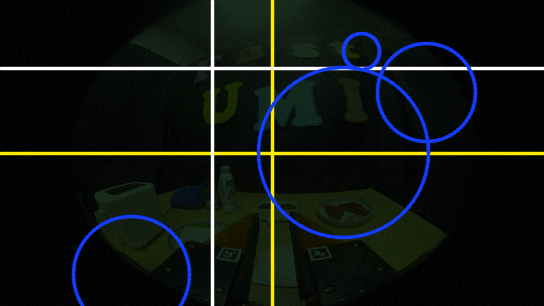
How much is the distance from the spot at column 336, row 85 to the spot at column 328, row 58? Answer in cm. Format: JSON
{"estimate_cm": 25.5}

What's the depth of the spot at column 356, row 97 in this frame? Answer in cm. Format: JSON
{"estimate_cm": 58.9}

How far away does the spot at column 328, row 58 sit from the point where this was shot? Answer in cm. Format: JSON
{"estimate_cm": 60.1}

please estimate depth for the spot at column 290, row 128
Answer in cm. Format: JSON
{"estimate_cm": 67.9}

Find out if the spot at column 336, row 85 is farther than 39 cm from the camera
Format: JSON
{"estimate": true}

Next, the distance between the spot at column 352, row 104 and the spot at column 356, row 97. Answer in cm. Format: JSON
{"estimate_cm": 5.7}

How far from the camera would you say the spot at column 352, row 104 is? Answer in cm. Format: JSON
{"estimate_cm": 59.8}

